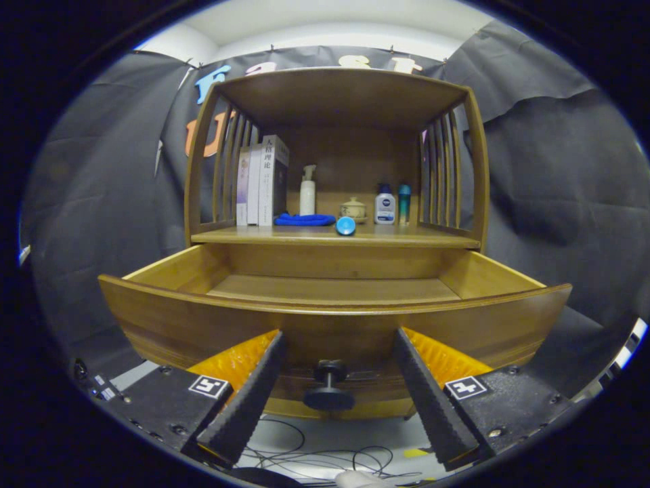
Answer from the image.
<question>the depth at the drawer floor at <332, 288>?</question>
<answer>Around 42.2 cm.</answer>
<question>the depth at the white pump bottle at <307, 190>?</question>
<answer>Around 62.3 cm.</answer>
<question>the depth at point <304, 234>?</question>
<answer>Around 38.3 cm.</answer>
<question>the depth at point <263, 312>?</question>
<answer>Around 13.8 cm.</answer>
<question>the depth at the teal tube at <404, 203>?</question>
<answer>Around 63.2 cm.</answer>
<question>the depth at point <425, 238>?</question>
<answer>Around 34.7 cm.</answer>
